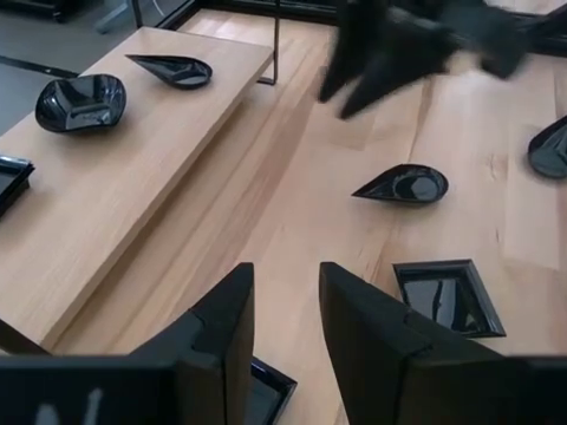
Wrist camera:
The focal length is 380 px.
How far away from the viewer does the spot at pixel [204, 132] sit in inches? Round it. 14 inches
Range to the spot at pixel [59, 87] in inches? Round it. 14 inches
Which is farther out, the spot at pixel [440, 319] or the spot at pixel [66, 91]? The spot at pixel [66, 91]
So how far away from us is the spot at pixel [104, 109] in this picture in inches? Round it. 14 inches
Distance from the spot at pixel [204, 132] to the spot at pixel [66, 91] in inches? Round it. 6 inches
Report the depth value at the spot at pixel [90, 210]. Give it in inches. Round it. 12 inches
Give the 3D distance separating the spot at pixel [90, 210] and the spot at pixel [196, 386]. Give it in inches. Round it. 12 inches
